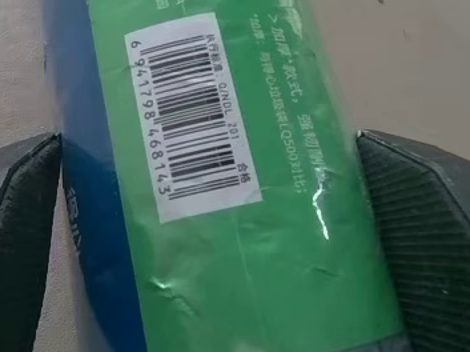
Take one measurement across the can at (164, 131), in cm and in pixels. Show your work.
Actual size ≈ 4.7 cm
Edge pixels: (64, 144), (338, 109)
Size in pixels = √((338 - 64)² + (144 - 109)²) = 276 px
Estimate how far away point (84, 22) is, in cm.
9.1
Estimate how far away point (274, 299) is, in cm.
7.1
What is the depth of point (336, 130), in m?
0.085
